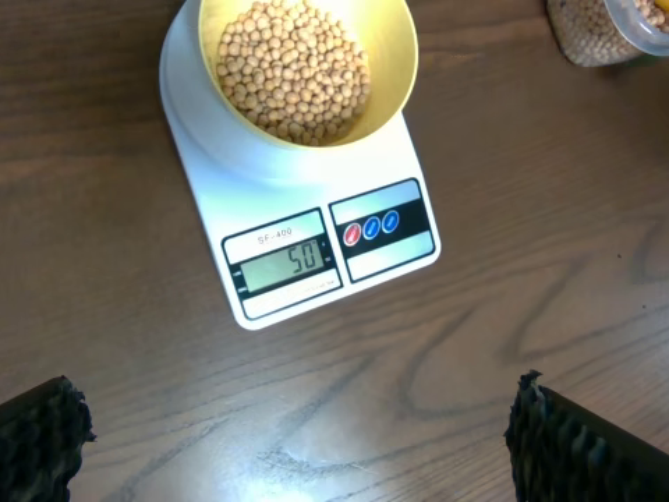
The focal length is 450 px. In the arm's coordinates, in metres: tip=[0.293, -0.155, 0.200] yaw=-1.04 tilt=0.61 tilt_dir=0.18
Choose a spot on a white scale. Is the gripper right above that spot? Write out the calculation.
White scale: pixel (318, 216)
Where the gripper would land: (224, 337)
Offset right in the image ≈ 0.055 m
Offset up in the image ≈ 0.079 m
Image right, in the arm's axes = (cos(yaw), sin(yaw)) = (cos(-1.04), sin(-1.04)) = (0.506, -0.862)
Image up, in the arm's axes = (-sin(yaw), cos(yaw)) = (0.862, 0.506)
Move = offset right × image right + offset up × image up = 0.055 × (0.506, -0.862) + 0.079 × (0.862, 0.506) = (0.096, -0.007) m
Target = tip + move = (0.293, -0.155) + (0.096, -0.007) = (0.389, -0.162) m
Length of the move = √(0.096² + (-0.007)²) = 0.096 m
Lined up (within 0.02 m)? 0.096 ≥ 0.02, so no
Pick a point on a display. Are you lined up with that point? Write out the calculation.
Display: pixel (290, 262)
Where the gripper would land: (224, 337)
Offset right in the image ≈ 0.039 m
Offset up in the image ≈ 0.048 m
Image right, in the arm's axes = (cos(yaw), sin(yaw)) = (cos(-1.04), sin(-1.04)) = (0.506, -0.862)
Image up, in the arm's axes = (-sin(yaw), cos(yaw)) = (0.862, 0.506)
Move = offset right × image right + offset up × image up = 0.039 × (0.506, -0.862) + 0.048 × (0.862, 0.506) = (0.061, -0.009) m
Target = tip + move = (0.293, -0.155) + (0.061, -0.009) = (0.354, -0.164) m
Length of the move = √(0.061² + (-0.009)²) = 0.062 m
Lined up (within 0.02 m)? 0.062 ≥ 0.02, so no
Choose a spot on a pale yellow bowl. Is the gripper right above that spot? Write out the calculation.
Pale yellow bowl: pixel (377, 23)
Where the gripper would land: (224, 337)
Offset right in the image ≈ 0.078 m
Offset up in the image ≈ 0.188 m
Image right, in the arm's axes = (cos(yaw), sin(yaw)) = (cos(-1.04), sin(-1.04)) = (0.506, -0.862)
Image up, in the arm's axes = (-sin(yaw), cos(yaw)) = (0.862, 0.506)
Move = offset right × image right + offset up × image up = 0.078 × (0.506, -0.862) + 0.188 × (0.862, 0.506) = (0.202, 0.028) m
Target = tip + move = (0.293, -0.155) + (0.202, 0.028) = (0.495, -0.127) m
Length of the move = √(0.202² + 0.028²) = 0.204 m
Lined up (within 0.02 m)? 0.204 ≥ 0.02, so no
